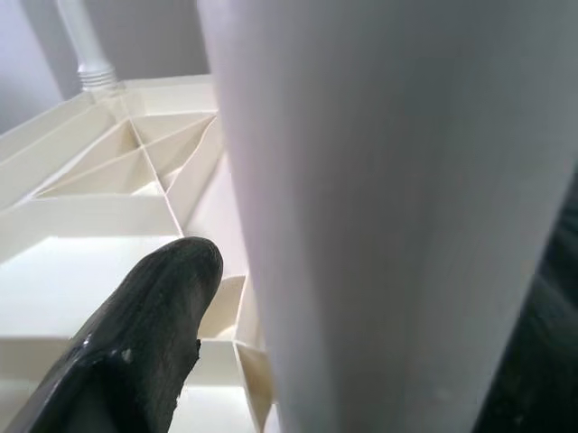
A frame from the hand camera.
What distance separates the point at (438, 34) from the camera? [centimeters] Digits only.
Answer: 4.2
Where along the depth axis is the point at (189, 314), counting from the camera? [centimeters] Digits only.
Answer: 7.6
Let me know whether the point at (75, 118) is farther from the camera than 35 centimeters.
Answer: yep
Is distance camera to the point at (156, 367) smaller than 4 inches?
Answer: yep
